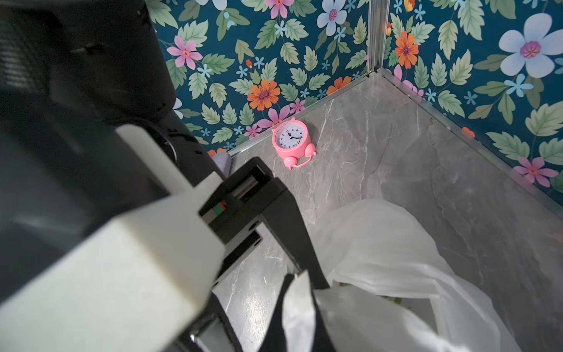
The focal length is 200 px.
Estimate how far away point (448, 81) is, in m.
0.456
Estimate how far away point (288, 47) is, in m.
0.534
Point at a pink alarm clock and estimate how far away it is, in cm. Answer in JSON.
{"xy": [292, 143], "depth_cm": 55.2}
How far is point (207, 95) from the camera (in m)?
0.542
